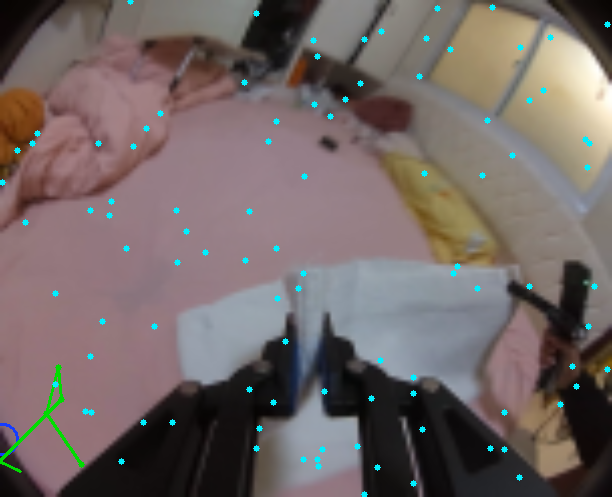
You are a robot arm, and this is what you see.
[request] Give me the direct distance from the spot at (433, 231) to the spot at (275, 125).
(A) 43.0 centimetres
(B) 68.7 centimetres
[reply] (B) 68.7 centimetres
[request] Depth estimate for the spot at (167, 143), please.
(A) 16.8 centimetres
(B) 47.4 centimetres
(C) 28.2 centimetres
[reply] (B) 47.4 centimetres
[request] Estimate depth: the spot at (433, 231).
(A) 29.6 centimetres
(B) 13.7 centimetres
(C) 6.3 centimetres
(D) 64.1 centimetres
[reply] (D) 64.1 centimetres
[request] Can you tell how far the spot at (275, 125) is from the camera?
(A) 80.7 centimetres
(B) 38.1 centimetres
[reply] (A) 80.7 centimetres
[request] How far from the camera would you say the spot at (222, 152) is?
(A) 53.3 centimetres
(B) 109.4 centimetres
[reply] (A) 53.3 centimetres
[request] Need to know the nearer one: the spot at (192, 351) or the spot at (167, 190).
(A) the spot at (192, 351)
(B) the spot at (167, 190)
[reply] (A) the spot at (192, 351)
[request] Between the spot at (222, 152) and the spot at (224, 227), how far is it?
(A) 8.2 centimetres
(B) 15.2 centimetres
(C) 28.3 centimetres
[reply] (C) 28.3 centimetres
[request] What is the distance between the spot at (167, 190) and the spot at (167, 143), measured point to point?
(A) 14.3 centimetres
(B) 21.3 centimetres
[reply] (B) 21.3 centimetres
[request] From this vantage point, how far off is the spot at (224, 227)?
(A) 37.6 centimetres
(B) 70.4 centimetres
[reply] (A) 37.6 centimetres
